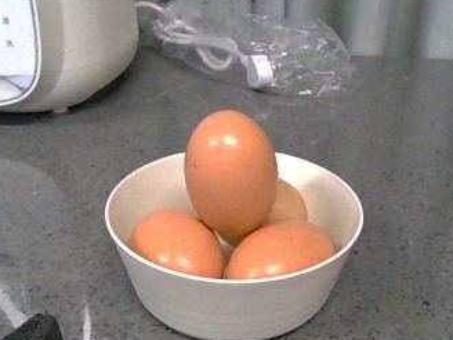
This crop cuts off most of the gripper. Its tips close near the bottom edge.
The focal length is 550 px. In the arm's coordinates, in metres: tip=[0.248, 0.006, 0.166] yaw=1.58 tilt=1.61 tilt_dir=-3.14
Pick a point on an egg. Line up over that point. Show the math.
Egg: pixel (170, 237)
Going straight down, the gripper lands: below the image
Gap right in the image ≈ -0.036 m
Gap up in the image ≈ 0.131 m
Image right, in the arm's axes = (cos(yaw), sin(yaw)) = (cos(1.58), sin(1.58)) = (-0.009, 1.000)
Image up, in the arm's axes = (-sin(yaw), cos(yaw)) = (-1.000, -0.009)
Move = gap right * image right + gap up * image up = -0.036 * (-0.009, 1.000) + 0.131 * (-1.000, -0.009) = (-0.131, -0.037) m
Target = tip + move = (0.248, 0.006) + (-0.131, -0.037) = (0.117, -0.031) m
Length of the move = sqrt((-0.131)^2 + (-0.037)^2) = 0.136 m
Lined up before moving (within 0.02 m)? 0.136 >= 0.02, so no
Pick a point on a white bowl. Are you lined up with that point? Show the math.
White bowl: pixel (207, 308)
Going straight down, the gripper lands: below the image
Gap right in the image ≈ -0.019 m
Gap up in the image ≈ 0.097 m
Image right, in the arm's axes = (cos(yaw), sin(yaw)) = (cos(1.58), sin(1.58)) = (-0.009, 1.000)
Image up, in the arm's axes = (-sin(yaw), cos(yaw)) = (-1.000, -0.009)
Move = gap right * image right + gap up * image up = -0.019 * (-0.009, 1.000) + 0.097 * (-1.000, -0.009) = (-0.097, -0.020) m
Target = tip + move = (0.248, 0.006) + (-0.097, -0.020) = (0.151, -0.014) m
Length of the move = sqrt((-0.097)^2 + (-0.020)^2) = 0.099 m
Lined up (within 0.02 m)? 0.099 >= 0.02, so no
